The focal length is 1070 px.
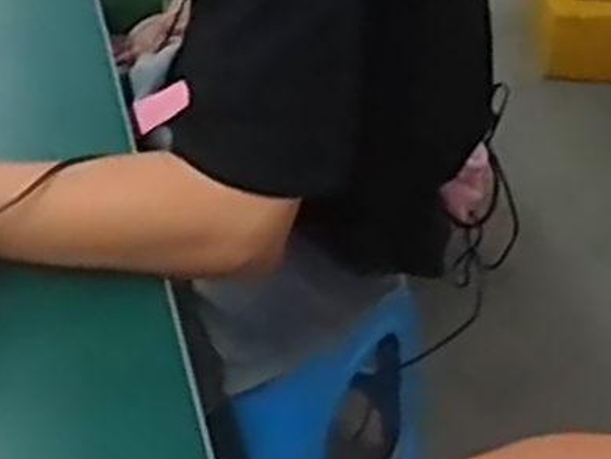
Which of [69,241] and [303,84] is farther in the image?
[303,84]

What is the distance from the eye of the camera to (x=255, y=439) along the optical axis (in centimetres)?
101.7

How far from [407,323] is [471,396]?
1.073 feet

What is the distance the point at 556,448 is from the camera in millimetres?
393

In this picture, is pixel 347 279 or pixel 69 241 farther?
pixel 347 279

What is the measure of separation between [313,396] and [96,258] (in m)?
0.473

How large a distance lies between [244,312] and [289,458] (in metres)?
0.188

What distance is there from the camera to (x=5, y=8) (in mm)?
1221

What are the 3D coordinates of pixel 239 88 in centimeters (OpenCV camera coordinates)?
(-4.8, -10.1, 77.3)

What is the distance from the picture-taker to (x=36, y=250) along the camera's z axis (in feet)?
2.134

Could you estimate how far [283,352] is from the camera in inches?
38.31

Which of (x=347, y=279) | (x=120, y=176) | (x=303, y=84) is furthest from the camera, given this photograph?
(x=347, y=279)

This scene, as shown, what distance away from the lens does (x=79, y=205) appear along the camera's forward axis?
637 millimetres

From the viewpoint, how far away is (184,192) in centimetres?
63.6

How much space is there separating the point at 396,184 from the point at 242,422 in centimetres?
26.4

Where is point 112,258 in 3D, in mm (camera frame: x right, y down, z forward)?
(-115, 17, 655)

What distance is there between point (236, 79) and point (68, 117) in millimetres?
574

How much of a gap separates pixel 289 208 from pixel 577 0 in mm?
1638

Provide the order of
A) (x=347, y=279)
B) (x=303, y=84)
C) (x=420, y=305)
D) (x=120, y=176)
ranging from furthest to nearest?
(x=420, y=305)
(x=347, y=279)
(x=303, y=84)
(x=120, y=176)

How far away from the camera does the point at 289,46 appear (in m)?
0.727

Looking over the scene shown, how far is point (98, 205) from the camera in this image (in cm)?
63.7

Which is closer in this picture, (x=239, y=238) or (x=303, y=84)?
(x=239, y=238)

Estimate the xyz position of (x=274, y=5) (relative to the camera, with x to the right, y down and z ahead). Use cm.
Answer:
(-2.1, -14.9, 70.9)
